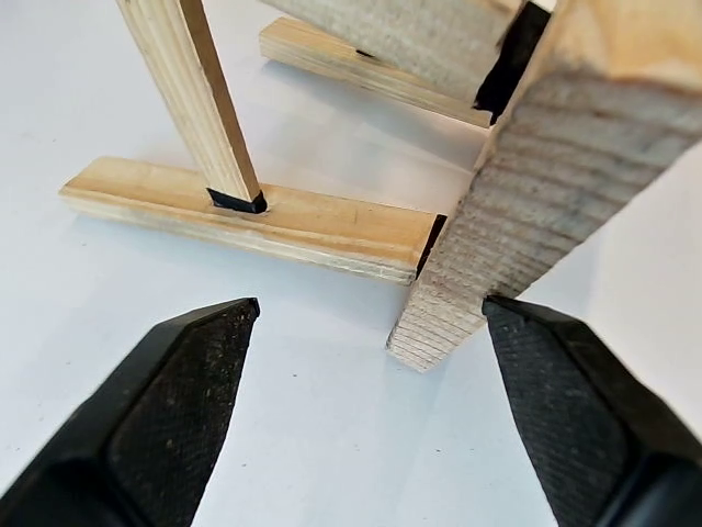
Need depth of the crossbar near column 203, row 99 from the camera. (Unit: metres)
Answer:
0.131
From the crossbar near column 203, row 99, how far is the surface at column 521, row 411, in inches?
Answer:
6.0
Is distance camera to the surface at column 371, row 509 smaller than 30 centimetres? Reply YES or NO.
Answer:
YES
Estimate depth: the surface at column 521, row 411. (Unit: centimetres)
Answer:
7.8
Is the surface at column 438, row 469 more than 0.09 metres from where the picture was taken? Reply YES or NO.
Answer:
YES
